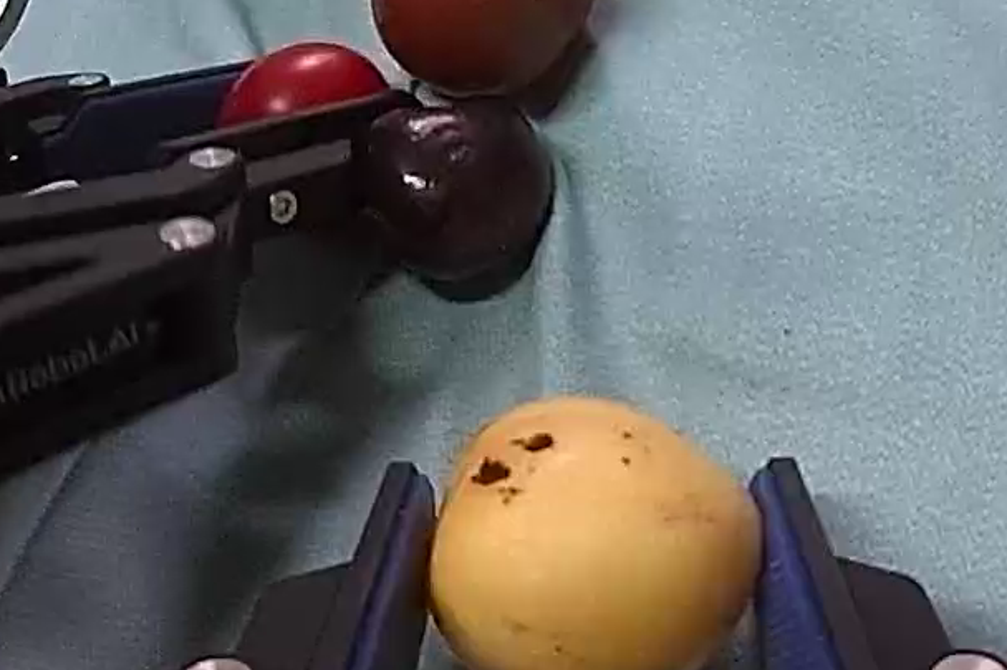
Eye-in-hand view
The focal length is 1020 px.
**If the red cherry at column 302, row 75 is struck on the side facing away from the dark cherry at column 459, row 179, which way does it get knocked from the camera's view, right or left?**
right

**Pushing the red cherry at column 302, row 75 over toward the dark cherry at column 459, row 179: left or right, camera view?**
right

